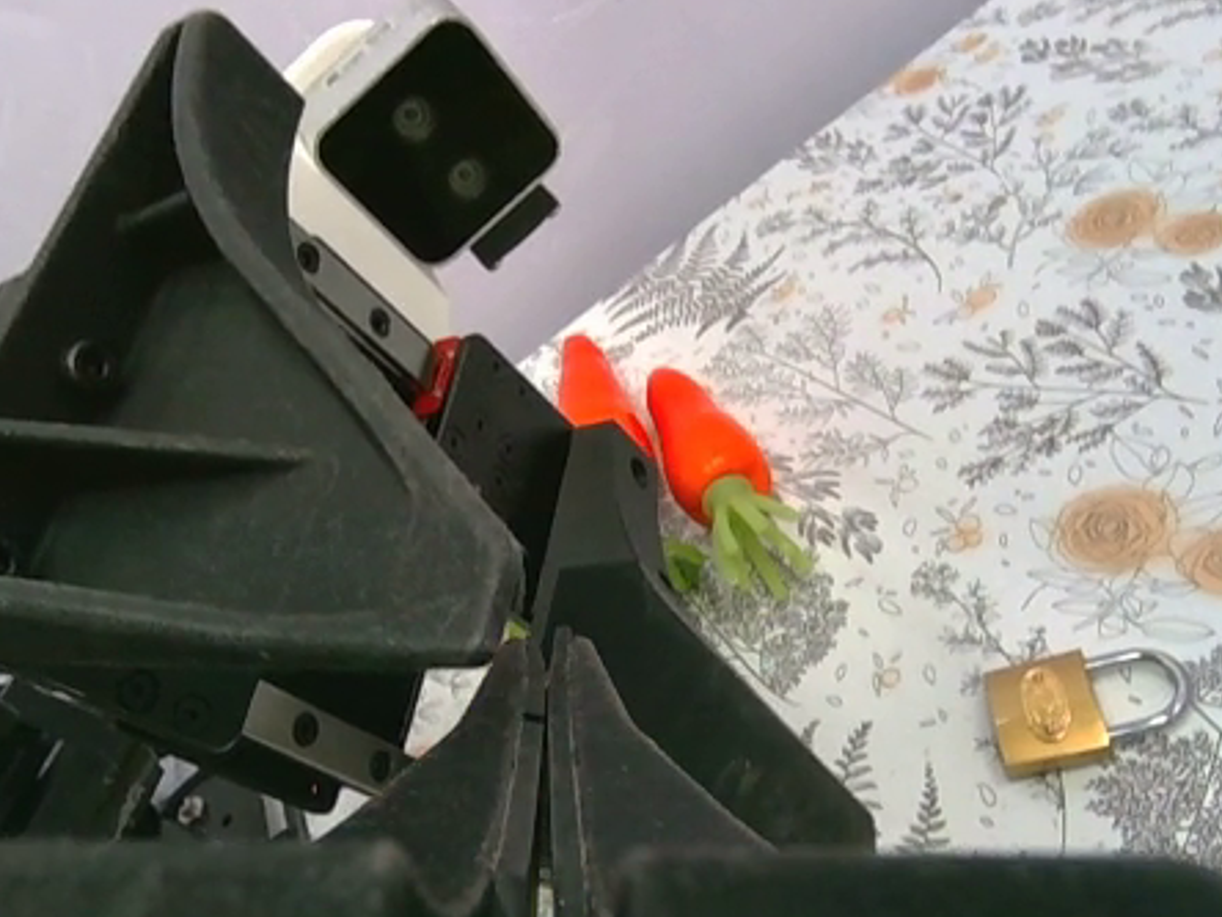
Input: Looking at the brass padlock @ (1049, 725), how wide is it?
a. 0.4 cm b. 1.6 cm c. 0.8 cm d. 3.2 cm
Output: d
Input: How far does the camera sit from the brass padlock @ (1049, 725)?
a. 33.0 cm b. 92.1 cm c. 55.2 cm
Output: a
